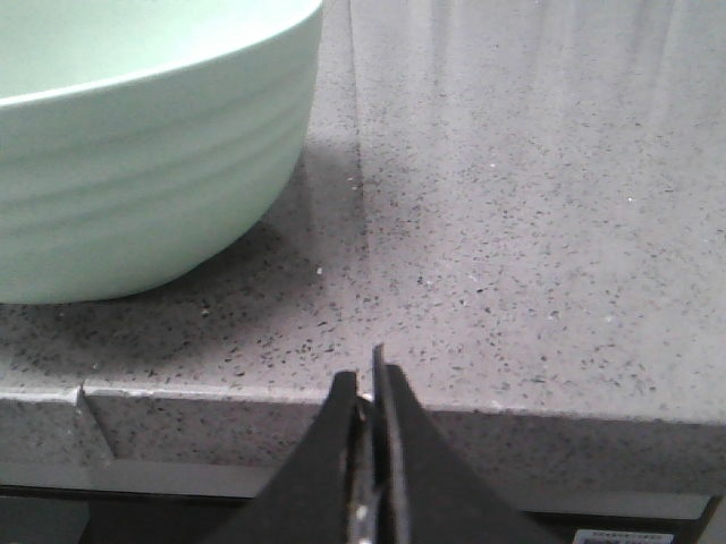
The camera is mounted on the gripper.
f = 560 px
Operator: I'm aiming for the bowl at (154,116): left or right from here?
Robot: Left
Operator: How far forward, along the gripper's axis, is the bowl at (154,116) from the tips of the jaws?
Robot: 5.0 centimeters
